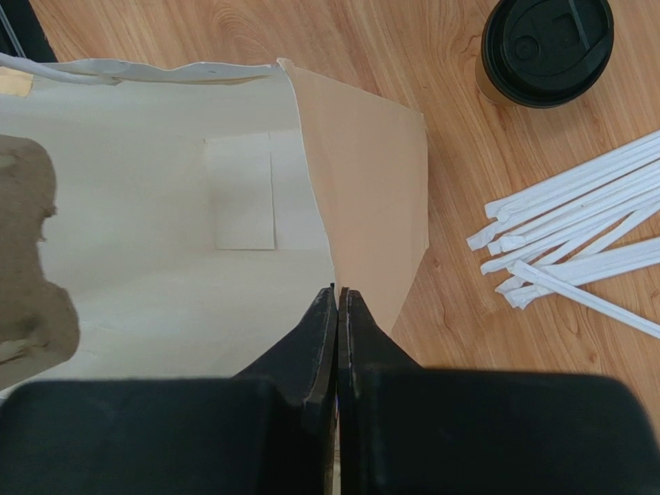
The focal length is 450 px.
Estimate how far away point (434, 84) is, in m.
0.408
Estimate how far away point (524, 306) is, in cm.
42.6
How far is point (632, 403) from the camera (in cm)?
3.3
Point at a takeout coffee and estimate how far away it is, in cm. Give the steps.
Location: (544, 46)
Opposite edges: (480, 54), (610, 54)
Size in the image = 610 - 480 = 130 px
Physical size ≈ 8.5 cm
Depth = focal length · physical size / size in the image = 450 · 8.5 / 130 = 29.4 cm
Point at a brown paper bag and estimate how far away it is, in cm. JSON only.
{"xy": [214, 206], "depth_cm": 39.7}
